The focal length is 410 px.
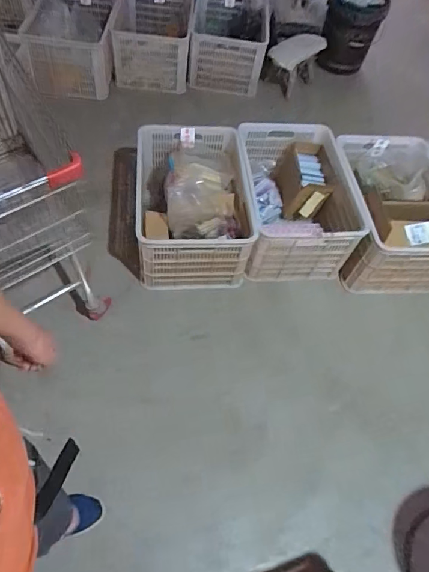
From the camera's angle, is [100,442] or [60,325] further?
[60,325]

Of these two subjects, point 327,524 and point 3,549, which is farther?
point 327,524

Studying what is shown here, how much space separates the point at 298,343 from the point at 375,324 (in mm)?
320

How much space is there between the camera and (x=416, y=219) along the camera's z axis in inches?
59.58

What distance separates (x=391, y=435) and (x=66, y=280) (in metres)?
1.23

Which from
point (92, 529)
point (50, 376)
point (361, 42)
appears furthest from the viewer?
point (361, 42)

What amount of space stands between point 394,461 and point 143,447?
827 millimetres

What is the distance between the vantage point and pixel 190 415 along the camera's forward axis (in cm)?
137.2

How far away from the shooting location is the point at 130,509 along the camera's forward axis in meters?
1.22

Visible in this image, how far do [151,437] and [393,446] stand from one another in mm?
815

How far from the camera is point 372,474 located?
141.4 cm

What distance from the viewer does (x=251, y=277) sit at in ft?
5.25

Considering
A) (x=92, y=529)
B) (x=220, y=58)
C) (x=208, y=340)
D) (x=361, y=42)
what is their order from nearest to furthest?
(x=92, y=529) < (x=208, y=340) < (x=220, y=58) < (x=361, y=42)

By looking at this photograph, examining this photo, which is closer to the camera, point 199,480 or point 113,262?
point 199,480

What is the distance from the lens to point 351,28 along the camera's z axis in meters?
1.96

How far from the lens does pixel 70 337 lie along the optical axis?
1.42m

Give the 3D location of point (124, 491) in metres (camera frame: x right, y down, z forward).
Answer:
(-0.261, 0.588, 1.240)

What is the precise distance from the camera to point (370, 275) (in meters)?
1.55

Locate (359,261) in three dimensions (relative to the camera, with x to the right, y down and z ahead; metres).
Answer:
(0.526, -0.092, 1.522)

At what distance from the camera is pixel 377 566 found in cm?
125.5

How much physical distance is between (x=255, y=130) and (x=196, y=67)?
20.89 inches

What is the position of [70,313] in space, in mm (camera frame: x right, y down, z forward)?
(-505, 96, 1446)

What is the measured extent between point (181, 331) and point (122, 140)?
0.97m
